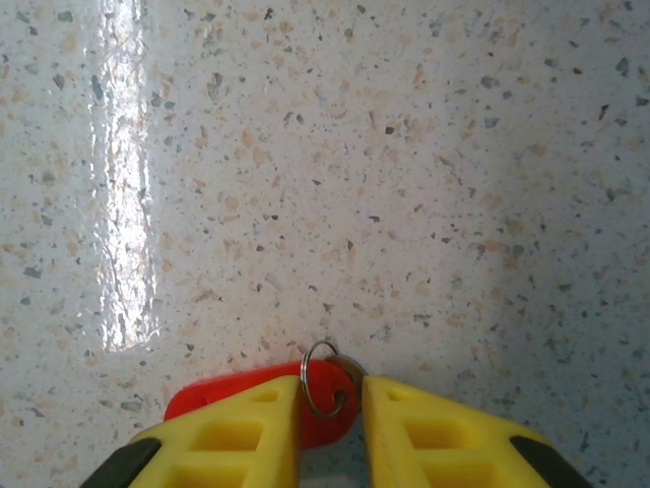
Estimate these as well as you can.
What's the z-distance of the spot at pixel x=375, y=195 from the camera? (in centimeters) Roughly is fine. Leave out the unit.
10
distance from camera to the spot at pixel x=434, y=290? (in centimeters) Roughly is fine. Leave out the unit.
10
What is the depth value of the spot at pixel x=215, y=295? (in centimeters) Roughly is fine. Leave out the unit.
10
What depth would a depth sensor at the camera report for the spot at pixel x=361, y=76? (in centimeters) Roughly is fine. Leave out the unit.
10
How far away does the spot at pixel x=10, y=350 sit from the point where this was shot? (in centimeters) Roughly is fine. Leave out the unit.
10
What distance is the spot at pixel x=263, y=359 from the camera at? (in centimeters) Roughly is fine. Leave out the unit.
10
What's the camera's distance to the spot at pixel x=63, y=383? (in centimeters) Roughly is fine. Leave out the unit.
10
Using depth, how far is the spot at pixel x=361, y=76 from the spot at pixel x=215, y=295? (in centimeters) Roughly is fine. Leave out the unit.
7
